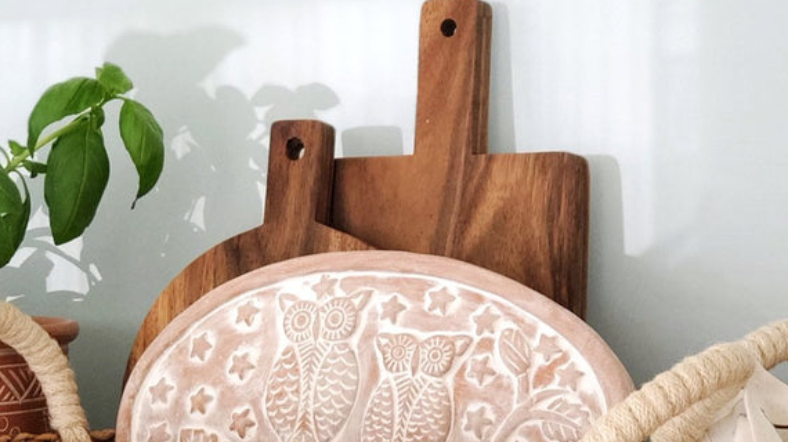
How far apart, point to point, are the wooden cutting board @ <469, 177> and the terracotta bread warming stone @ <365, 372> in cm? 11.3 centimeters
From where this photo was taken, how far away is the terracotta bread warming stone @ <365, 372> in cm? 89.7 centimeters
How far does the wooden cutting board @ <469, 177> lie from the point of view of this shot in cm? 94.5 centimeters
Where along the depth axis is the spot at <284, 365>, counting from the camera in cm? 90.8 centimeters
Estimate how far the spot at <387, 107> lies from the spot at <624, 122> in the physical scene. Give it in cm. 12.2 centimeters
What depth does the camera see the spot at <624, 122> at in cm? 94.3 centimeters
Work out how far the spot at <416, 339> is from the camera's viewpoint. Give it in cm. 89.4 centimeters
